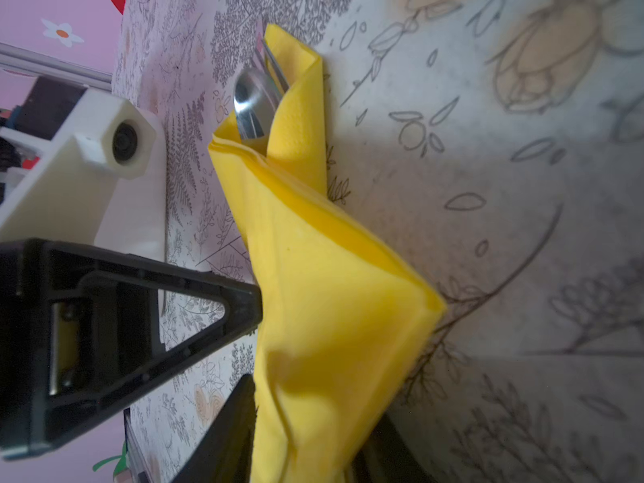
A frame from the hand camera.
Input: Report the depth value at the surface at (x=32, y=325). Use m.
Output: 0.085 m
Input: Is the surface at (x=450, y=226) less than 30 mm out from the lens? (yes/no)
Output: no
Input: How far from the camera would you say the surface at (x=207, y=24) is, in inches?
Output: 7.1 in
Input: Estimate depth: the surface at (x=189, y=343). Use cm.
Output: 10.4 cm
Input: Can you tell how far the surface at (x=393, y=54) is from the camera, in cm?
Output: 8.3 cm
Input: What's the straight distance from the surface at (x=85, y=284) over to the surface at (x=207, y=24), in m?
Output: 0.179 m
